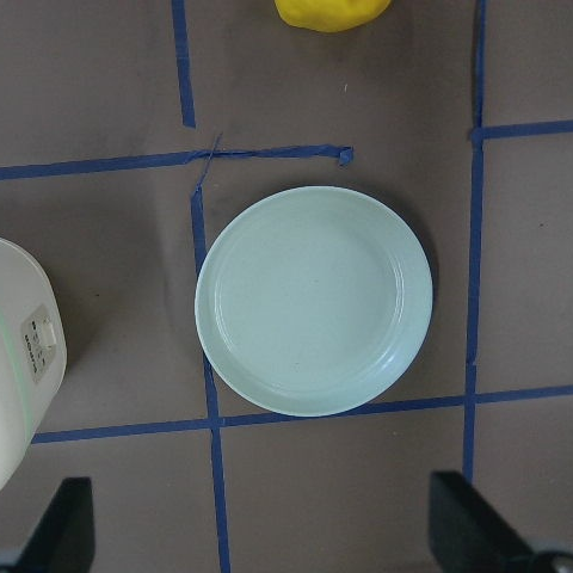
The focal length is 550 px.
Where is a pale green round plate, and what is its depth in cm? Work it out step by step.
Position in the image: (313, 295)
Edge pixels: (230, 385), (398, 217)
Size in the image = sqrt((398 - 230)^2 + (385 - 217)^2) = 238 px
Real size: about 19.9 cm
Distance from the camera = focal length * real size / size in the image = 550 * 19.9 / 238 = 46.0 cm
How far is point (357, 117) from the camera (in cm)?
45.2
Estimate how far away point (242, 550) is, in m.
0.543
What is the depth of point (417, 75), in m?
0.446
